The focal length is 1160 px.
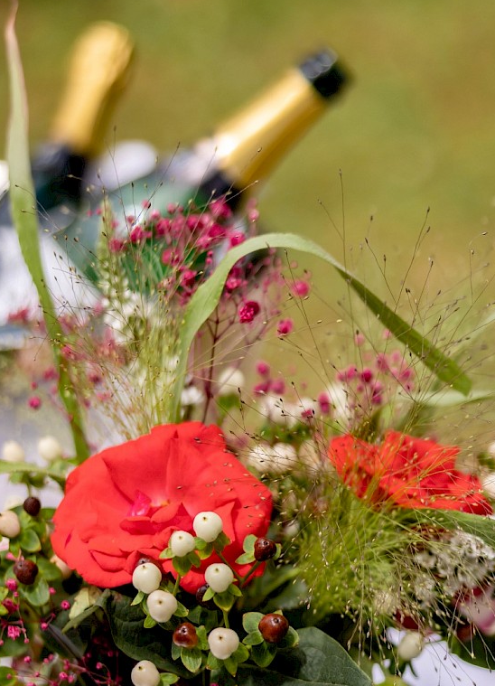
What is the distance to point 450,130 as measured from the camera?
3.40m

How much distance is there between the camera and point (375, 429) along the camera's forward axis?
0.47 metres

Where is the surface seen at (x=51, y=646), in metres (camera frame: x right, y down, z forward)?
(-0.08, 0.13, 0.47)

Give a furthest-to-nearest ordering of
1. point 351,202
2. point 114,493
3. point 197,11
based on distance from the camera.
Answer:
1. point 197,11
2. point 351,202
3. point 114,493

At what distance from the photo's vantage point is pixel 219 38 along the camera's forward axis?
373cm

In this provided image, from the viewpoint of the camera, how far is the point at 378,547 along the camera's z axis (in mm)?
421

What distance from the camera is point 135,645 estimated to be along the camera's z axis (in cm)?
43

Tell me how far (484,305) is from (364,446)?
0.09 metres

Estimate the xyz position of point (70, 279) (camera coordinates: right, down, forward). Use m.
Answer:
(-0.08, -0.03, 0.49)

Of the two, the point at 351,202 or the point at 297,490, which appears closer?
the point at 297,490

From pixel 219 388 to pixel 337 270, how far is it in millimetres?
92

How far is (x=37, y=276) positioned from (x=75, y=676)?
16cm

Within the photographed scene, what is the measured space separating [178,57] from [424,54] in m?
0.76

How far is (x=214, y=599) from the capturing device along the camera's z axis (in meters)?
0.42

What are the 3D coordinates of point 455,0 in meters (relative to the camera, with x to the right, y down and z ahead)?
(0.67, -1.09, 3.83)

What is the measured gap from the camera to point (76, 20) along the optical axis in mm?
3846

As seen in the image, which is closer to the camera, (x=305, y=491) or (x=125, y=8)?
(x=305, y=491)

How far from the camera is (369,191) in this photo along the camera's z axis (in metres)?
3.17

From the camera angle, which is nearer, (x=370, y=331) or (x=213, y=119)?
(x=370, y=331)

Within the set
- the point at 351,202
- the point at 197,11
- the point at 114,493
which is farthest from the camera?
the point at 197,11

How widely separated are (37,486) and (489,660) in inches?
8.0

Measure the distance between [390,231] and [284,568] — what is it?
2565mm

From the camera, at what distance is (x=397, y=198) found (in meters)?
3.13
